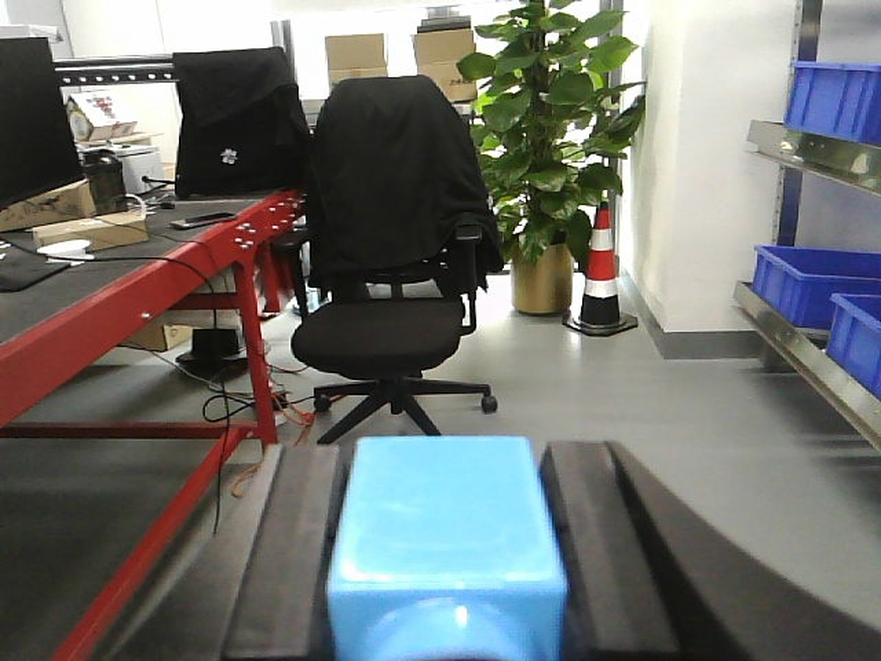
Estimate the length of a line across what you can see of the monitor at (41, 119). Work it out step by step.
Real span ≈ 32.5 cm
Endpoints: (41, 37), (41, 193)
Span in pixels = 193 - 37 = 156 px
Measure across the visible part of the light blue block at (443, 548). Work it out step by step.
Real span ≈ 2.7 cm
Endpoints: (335, 548), (556, 548)
Span in pixels = 556 - 335 = 221 px
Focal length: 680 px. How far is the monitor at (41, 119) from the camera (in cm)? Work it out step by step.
Depth = focal length · real span / span in pixels = 680 · 32.5 / 156 = 141.7 cm
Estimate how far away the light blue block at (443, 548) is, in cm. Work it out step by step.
Depth = focal length · real span / span in pixels = 680 · 2.7 / 221 = 8.3 cm
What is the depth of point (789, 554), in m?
1.558
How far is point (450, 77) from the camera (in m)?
2.729
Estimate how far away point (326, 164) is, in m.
2.123
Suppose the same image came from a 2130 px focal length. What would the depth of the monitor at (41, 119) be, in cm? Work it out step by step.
Depth = focal length · real span / span in pixels = 2130 · 32.5 / 156 = 443.8 cm
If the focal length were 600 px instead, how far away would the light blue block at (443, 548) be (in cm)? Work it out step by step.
Depth = focal length · real span / span in pixels = 600 · 2.7 / 221 = 7.3 cm
